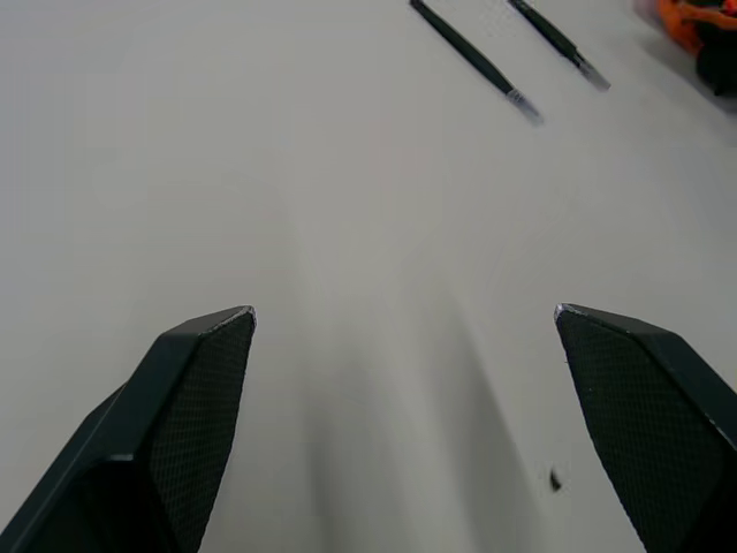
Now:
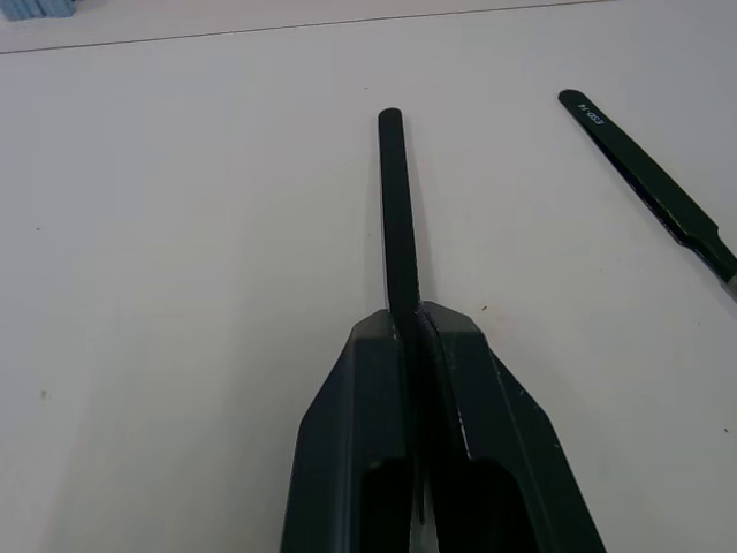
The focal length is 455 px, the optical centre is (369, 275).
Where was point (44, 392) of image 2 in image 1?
[316, 82]
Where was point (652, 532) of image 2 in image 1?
[556, 115]
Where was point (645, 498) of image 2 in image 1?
[554, 109]
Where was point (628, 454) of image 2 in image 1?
[548, 100]
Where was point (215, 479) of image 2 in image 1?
[405, 103]
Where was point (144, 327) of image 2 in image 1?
[349, 65]
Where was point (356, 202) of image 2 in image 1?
[427, 29]
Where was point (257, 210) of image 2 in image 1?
[379, 30]
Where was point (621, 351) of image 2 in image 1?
[545, 78]
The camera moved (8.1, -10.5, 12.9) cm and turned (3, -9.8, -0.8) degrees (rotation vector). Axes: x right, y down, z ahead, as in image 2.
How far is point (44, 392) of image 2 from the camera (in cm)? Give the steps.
Same point in image 1: (316, 82)
Lens distortion: small
With the camera's turn undone = (316, 82) rotated by (-3, 9.8, 0.8) degrees = (397, 110)
Shift in x = 397 - 44 = 353 px
Pixels from centre = 397 - 369 = 28 px
Depth = (focal length × move right - pixels from centre × move ahead) / shift = (455 × 8.1 - 28 × 12.9) / 353 = (3685.5 - 361.2) / 353 = 3324.3 / 353 = 9.4 cm
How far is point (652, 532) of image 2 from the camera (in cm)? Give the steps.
Same point in image 1: (556, 115)
Lens distortion: small
With the camera's turn undone = (556, 115) rotated by (-3, 9.8, 0.8) degrees = (653, 131)
Shift in y = 131 - 532 = -401 px
Pixels from centre = 131 - 275 = -144 px
Depth = (focal length × move down - pixels from centre × move ahead) / shift = (455 × (-10.5) - (-144) × 12.9) / (-401) = (-4777.5 - (-1857.6)) / (-401) = -2919.9 / (-401) = 7.3 cm
